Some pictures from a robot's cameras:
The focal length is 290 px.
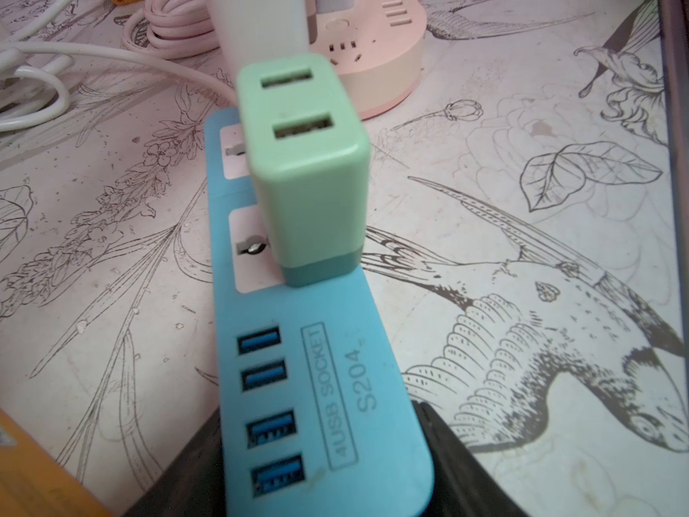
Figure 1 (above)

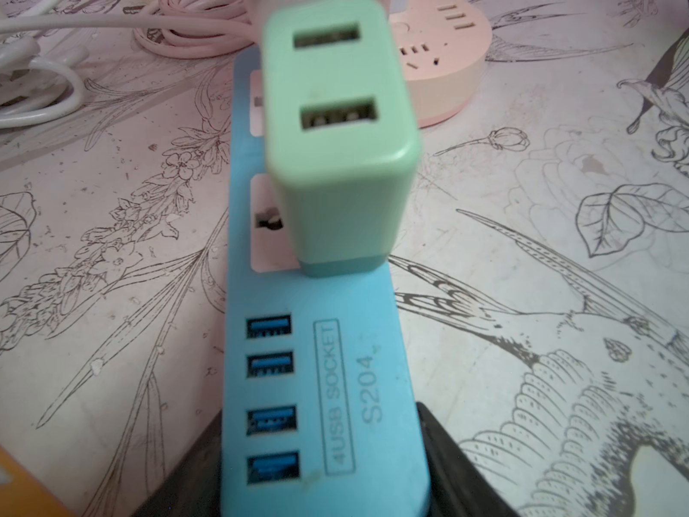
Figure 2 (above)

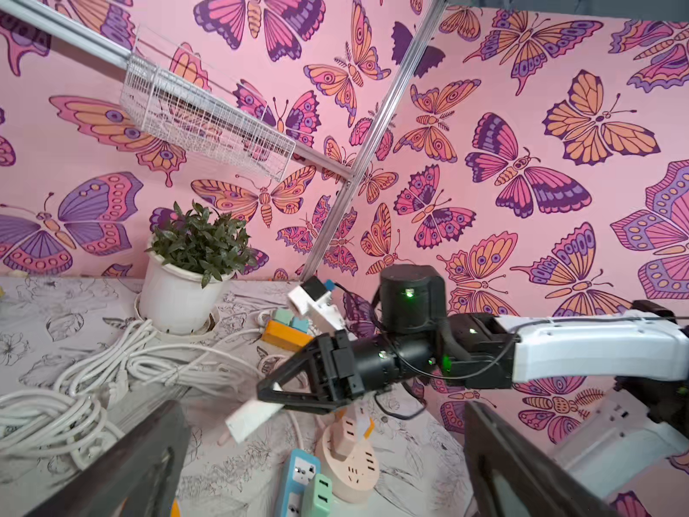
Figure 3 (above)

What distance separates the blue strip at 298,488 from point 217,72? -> About 69.7 cm.
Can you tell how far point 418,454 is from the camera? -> 60.3 cm or so.
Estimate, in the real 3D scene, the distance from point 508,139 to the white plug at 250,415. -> The distance is about 79.5 cm.
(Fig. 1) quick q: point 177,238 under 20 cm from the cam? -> yes
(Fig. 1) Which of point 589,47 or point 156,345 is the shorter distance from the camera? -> Pretty sure it's point 156,345.
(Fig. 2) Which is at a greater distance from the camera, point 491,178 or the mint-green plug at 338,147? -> It's point 491,178.
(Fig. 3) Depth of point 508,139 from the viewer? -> 74.0 cm from the camera.
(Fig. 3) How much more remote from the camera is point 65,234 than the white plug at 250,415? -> Point 65,234 sits 22.5 cm further back.
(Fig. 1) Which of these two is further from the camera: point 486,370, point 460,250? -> Point 460,250 is deeper.
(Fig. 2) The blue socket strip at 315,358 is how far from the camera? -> Close to 6.8 cm.
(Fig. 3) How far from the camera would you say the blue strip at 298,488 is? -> Close to 39.0 cm.
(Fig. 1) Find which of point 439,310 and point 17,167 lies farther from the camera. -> Point 17,167 sits farther back.
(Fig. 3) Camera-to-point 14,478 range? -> 27.6 cm or so.
